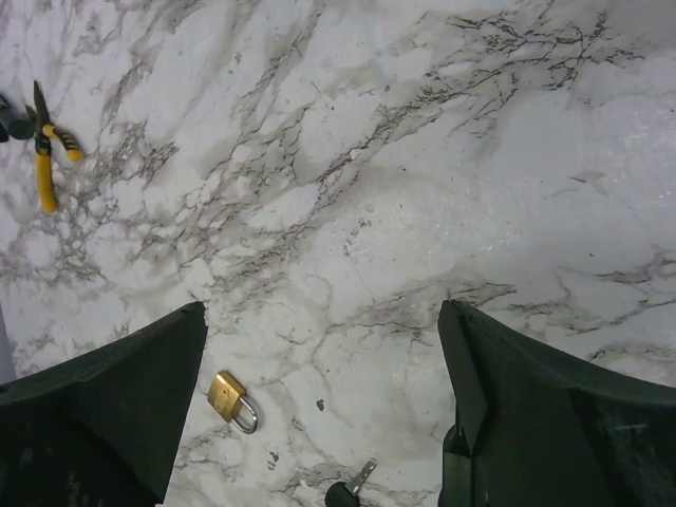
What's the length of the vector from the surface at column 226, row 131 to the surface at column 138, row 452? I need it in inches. The distance is about 11 in.
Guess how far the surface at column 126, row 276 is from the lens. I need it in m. Its depth is about 0.45 m.
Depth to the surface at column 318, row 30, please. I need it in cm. It's about 28 cm away.
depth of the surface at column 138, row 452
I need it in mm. That's 100 mm.
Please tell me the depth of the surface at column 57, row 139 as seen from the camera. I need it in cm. Depth: 51 cm.
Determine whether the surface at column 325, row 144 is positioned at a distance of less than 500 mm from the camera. yep
